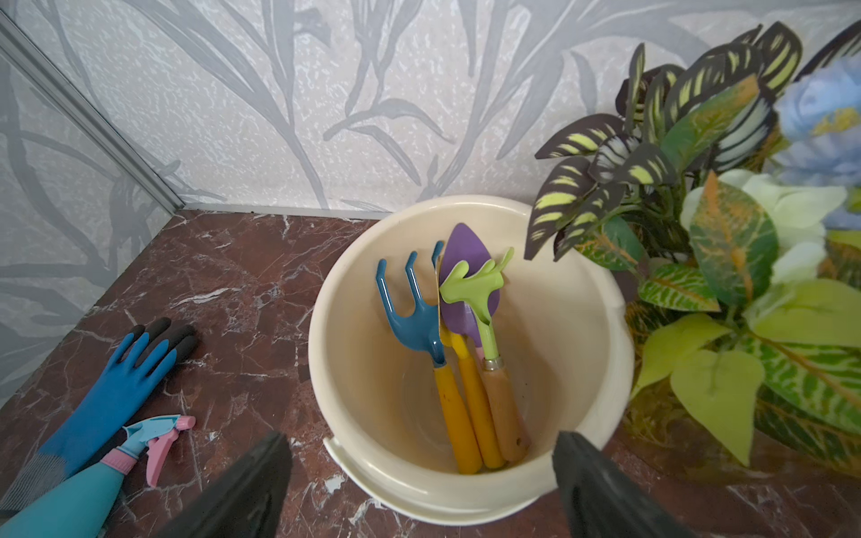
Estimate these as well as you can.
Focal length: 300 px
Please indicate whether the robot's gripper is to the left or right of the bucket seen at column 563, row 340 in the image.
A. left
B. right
A.

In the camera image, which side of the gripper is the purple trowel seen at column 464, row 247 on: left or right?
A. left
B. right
B.

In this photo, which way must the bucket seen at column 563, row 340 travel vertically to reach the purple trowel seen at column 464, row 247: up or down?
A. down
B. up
B.

